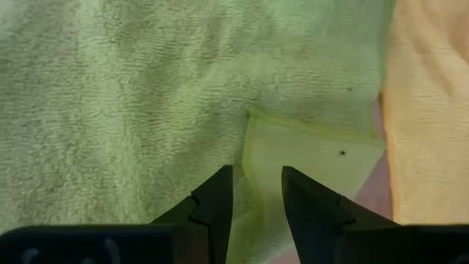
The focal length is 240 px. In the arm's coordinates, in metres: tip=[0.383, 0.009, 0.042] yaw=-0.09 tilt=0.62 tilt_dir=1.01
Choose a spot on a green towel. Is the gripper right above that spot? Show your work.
Green towel: pixel (137, 77)
Going straight down, the gripper lands at: (238, 176)
Gap right in the image ≈ -0.058 m
Gap up in the image ≈ 0.053 m
Image right, in the arm's axes = (cos(yaw), sin(yaw)) = (cos(-0.09), sin(-0.09)) = (0.996, -0.090)
Image up, in the arm's axes = (-sin(yaw), cos(yaw)) = (0.090, 0.996)
Move = gap right × image right + gap up × image up = -0.058 × (0.996, -0.090) + 0.053 × (0.090, 0.996) = (-0.053, 0.058) m
New position = tip + move = (0.383, 0.009) + (-0.053, 0.058) = (0.330, 0.067) m
Length of the move = √((-0.053)² + 0.058²) = 0.079 m
Lined up (within 0.02 m)? 0.079 ≥ 0.02, so no
